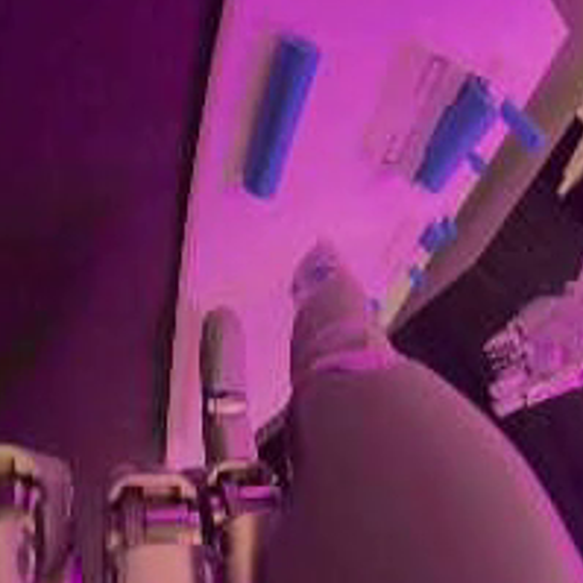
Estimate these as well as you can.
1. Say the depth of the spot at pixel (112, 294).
about 0.153m
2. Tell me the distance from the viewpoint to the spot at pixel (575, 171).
about 1.540m
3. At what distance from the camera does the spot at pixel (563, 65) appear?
about 0.397m
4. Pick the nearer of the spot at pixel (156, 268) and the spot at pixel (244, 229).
the spot at pixel (156, 268)
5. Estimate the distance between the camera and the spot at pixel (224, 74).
about 0.128m
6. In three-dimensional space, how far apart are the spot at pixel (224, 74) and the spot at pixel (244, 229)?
about 0.070m
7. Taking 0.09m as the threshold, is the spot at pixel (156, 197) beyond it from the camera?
yep
